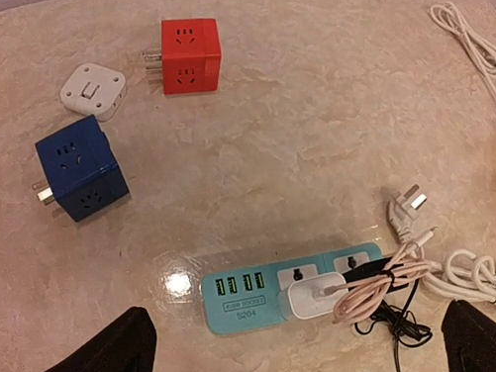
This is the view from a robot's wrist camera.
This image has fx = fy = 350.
Toward the red cube socket at pixel (191, 48): must the white adapter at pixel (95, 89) shift left or right in the frame?
Right.
Which direction, right or left, would a robot push the red cube socket at pixel (191, 48) to get it to the blue cube socket at pixel (84, 175)?
Left.
moving the gripper 50 cm forward: do the fingertips end up short of the white adapter?
No.
